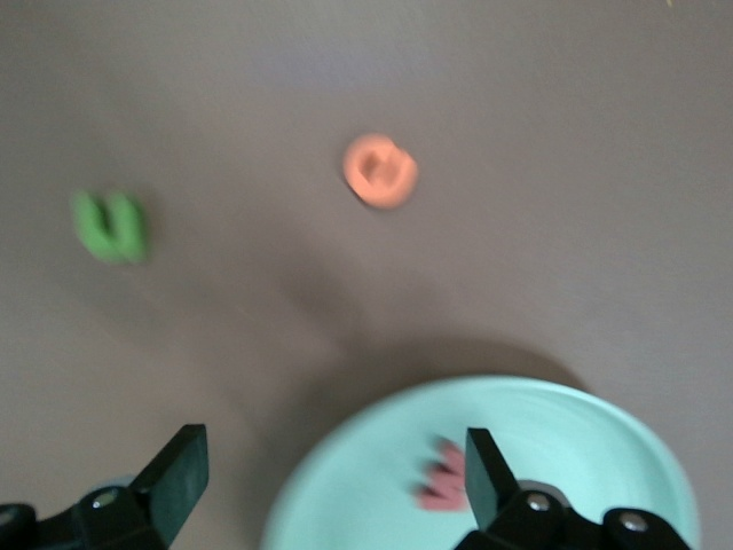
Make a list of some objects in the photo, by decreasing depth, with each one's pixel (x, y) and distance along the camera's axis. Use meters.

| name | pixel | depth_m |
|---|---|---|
| turquoise plate | [354, 490] | 0.216 |
| red toy letter | [444, 490] | 0.215 |
| green toy letter | [112, 229] | 0.184 |

